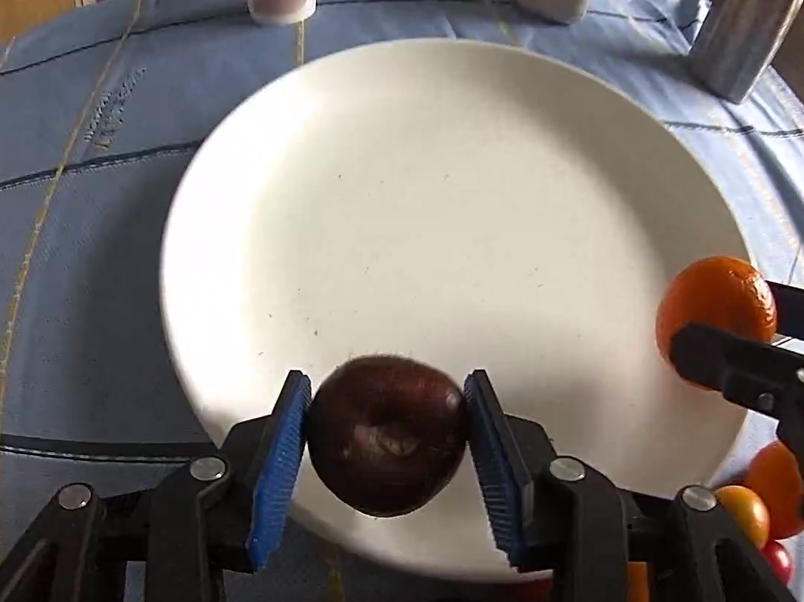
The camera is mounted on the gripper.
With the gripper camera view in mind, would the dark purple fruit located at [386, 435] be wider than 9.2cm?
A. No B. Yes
A
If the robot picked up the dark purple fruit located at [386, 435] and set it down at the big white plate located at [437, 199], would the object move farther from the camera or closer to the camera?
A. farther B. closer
A
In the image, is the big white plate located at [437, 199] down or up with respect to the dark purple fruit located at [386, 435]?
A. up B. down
A
